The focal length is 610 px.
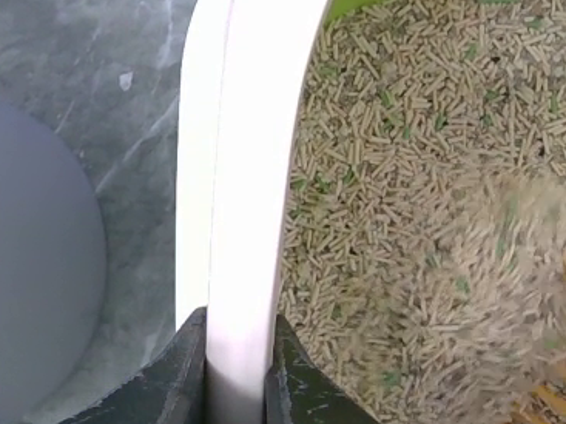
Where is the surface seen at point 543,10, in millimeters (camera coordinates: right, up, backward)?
(97, 75, -230)

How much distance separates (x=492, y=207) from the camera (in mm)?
241

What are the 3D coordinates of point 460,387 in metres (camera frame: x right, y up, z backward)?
(0.072, -0.071, -0.241)

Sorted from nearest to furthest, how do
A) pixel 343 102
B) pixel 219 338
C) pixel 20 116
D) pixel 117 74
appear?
pixel 219 338 < pixel 343 102 < pixel 20 116 < pixel 117 74

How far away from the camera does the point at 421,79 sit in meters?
0.233

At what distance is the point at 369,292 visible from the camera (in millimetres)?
238

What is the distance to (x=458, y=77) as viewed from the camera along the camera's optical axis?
23.4 centimetres

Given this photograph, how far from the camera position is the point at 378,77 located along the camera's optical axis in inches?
9.08

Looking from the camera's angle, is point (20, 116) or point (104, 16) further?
point (104, 16)

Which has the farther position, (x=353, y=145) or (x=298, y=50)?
(x=353, y=145)

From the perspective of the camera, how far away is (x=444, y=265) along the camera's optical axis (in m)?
0.240

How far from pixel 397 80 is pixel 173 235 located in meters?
0.150

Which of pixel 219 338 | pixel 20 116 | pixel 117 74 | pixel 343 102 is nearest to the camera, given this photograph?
pixel 219 338

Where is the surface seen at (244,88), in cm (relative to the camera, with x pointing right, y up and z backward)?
(-0.7, 2.2, -10.9)

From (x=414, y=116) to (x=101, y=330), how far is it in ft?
0.675

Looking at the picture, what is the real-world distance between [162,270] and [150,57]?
0.385 ft

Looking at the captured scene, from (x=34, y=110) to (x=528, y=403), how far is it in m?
0.303

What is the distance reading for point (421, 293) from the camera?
24.0 cm

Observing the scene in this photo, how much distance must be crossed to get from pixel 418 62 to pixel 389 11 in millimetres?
22

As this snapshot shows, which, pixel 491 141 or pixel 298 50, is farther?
pixel 491 141

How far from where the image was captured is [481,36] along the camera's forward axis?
231 mm

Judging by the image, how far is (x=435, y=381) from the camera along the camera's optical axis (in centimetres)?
24.0

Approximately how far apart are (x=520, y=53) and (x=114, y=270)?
0.227 m
